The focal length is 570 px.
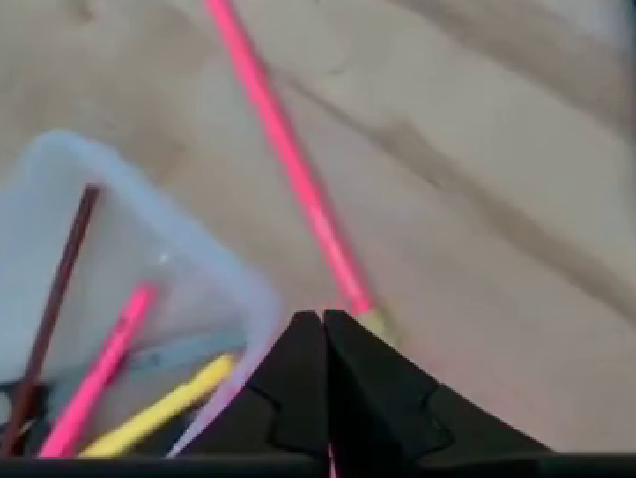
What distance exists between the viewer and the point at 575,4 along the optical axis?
0.627 ft

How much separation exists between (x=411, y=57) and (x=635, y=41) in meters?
0.069

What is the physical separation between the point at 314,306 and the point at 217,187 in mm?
63

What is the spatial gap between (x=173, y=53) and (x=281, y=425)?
0.205 m

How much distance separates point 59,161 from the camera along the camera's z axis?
25.8cm

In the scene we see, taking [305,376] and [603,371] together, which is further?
[603,371]

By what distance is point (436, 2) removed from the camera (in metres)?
0.203

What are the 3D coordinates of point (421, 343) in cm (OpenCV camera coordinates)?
(3.8, 3.9, 21.8)

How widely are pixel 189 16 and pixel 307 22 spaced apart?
0.052 m

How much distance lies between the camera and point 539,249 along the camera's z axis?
203 millimetres

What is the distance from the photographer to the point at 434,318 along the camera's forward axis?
0.707 feet

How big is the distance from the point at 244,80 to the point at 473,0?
88 mm

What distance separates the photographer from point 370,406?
0.240ft

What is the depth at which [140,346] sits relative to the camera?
0.253 metres

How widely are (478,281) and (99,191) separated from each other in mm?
166

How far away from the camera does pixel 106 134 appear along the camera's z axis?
249mm

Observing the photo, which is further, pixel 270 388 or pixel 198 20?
pixel 198 20

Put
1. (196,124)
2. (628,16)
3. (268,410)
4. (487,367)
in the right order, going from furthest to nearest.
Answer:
(196,124) → (487,367) → (628,16) → (268,410)

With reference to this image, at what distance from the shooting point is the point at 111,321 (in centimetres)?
25.7

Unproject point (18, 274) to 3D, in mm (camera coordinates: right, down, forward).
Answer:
(-150, 18, 272)

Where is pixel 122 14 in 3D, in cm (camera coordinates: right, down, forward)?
(-8.6, -9.8, 24.0)

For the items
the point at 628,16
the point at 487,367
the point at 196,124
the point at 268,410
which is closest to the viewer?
the point at 268,410

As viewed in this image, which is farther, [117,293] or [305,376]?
[117,293]
